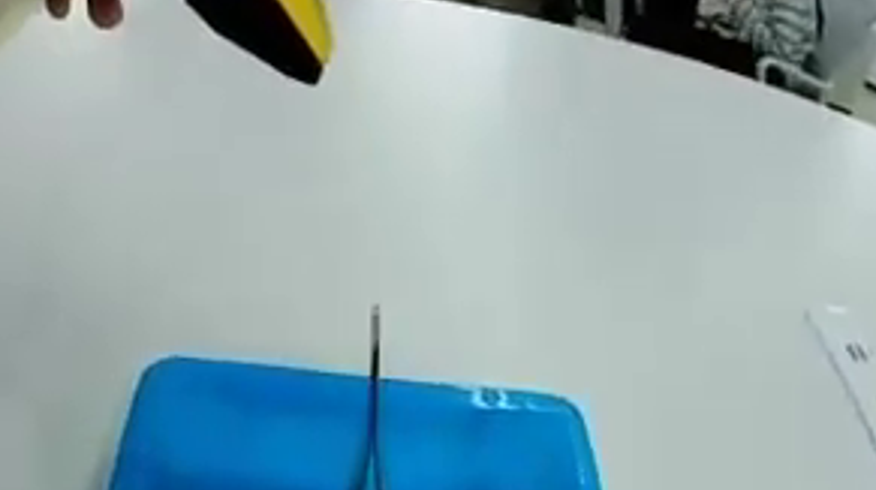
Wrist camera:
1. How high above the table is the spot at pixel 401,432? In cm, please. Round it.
4cm
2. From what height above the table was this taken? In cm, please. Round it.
18cm
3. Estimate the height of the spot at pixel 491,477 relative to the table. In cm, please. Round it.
2cm
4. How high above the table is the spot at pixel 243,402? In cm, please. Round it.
4cm
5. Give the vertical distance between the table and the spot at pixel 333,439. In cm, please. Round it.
3cm
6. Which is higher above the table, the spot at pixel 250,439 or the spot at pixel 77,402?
the spot at pixel 250,439
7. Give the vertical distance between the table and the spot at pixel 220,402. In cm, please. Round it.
4cm
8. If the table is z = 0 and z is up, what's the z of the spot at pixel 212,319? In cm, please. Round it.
0cm
